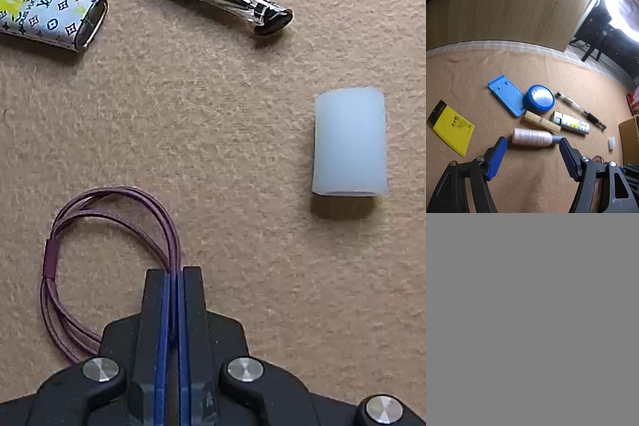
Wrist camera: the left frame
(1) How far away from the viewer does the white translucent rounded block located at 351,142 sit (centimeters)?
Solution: 11.8 centimeters
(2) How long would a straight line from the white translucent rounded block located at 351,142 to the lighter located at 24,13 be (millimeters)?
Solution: 124 millimeters
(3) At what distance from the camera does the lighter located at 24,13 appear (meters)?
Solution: 0.142 meters
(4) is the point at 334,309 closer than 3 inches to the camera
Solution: no
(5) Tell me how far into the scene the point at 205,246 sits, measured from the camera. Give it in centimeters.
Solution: 13.1 centimeters
